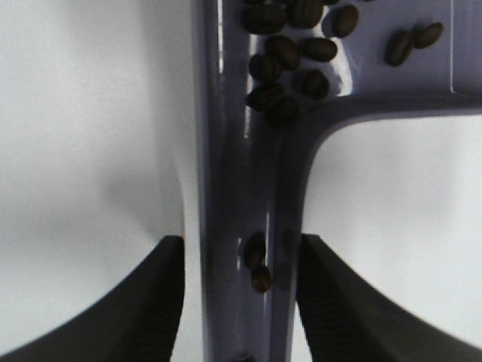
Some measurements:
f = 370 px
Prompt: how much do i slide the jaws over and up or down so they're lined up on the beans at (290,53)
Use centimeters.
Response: Right 1.6 centimetres; up 6.4 centimetres

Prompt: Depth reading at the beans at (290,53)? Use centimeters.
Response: 11.4 centimetres

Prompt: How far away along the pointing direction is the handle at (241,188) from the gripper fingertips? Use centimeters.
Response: 1.4 centimetres

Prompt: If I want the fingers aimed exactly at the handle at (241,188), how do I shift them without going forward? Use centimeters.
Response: Right 0.1 centimetres; up 1.9 centimetres

